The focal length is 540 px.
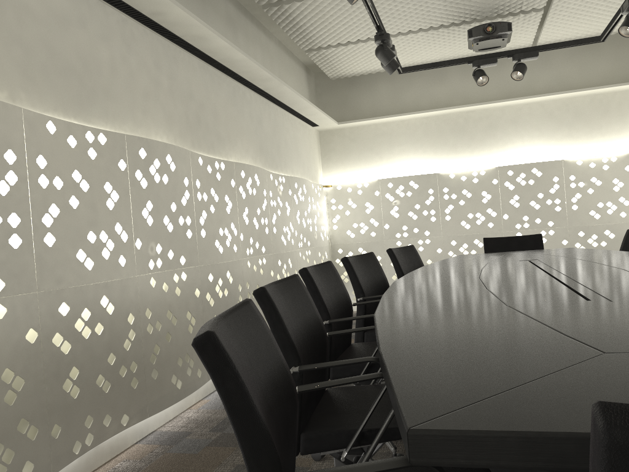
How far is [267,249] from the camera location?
4.13 meters

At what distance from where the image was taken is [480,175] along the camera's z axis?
5491 millimetres

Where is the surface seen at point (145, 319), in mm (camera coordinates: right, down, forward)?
(-785, 390, 2537)

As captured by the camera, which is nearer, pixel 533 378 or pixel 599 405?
pixel 599 405

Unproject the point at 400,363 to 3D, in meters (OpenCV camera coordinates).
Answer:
(0.14, 0.21, 0.91)

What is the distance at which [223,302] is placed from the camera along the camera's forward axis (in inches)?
130

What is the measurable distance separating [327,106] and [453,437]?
5.70 m

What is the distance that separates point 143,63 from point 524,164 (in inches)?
153

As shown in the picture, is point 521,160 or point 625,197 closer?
point 625,197

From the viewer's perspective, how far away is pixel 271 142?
4557 mm

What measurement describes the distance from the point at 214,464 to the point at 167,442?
1.28 feet

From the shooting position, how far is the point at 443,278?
2.29 meters

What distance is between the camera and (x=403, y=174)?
583cm

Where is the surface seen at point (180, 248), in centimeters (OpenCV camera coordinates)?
(-71, 7, 291)

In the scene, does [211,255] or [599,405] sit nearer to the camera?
[599,405]

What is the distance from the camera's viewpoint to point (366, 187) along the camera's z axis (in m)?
5.81

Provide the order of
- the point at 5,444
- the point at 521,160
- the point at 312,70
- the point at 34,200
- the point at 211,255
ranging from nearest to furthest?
the point at 5,444
the point at 34,200
the point at 211,255
the point at 521,160
the point at 312,70

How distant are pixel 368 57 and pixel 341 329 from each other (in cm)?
348

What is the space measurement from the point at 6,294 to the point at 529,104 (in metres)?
5.08

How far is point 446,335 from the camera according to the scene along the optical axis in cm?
110

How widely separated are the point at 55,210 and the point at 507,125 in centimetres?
464

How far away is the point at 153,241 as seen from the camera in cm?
266

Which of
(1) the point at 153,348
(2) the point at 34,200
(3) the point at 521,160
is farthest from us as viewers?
(3) the point at 521,160
